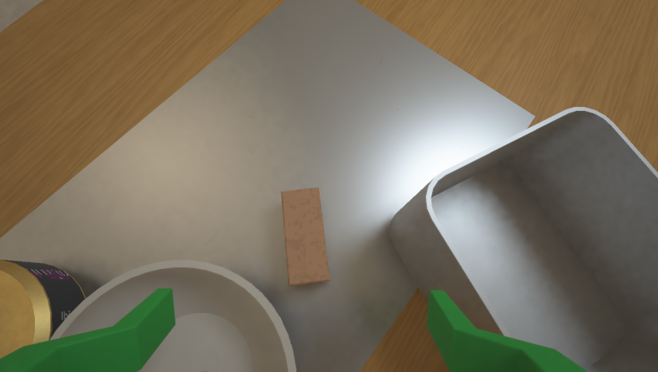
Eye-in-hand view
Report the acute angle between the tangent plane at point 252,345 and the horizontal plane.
37°
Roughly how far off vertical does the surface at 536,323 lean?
90°
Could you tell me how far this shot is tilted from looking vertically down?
19°
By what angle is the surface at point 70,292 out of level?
90°
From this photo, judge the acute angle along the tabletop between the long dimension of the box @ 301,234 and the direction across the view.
83°
